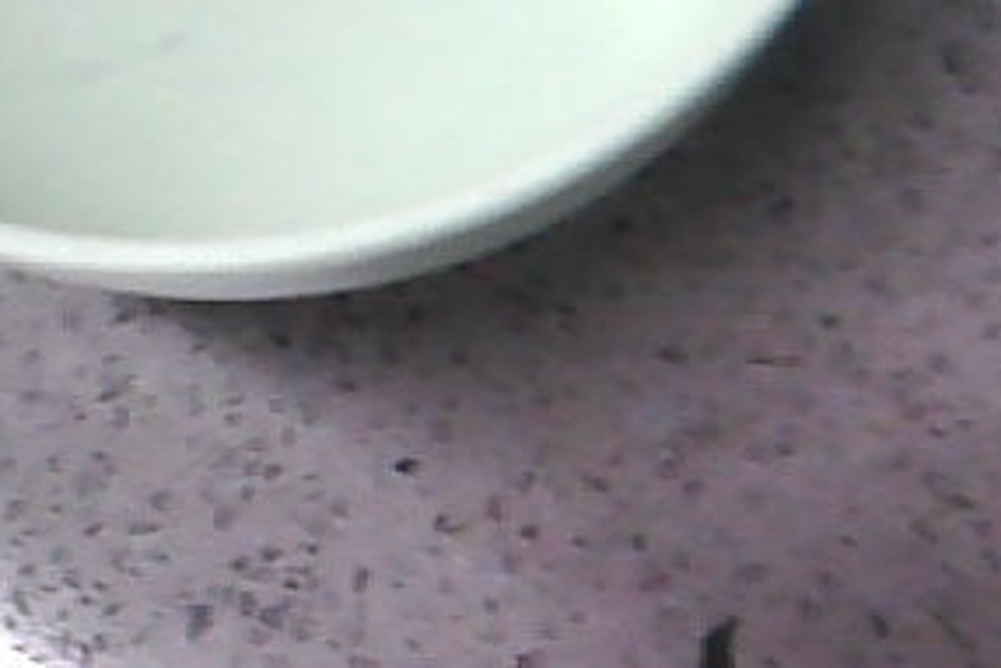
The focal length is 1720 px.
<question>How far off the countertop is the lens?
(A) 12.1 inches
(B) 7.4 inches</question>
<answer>B</answer>
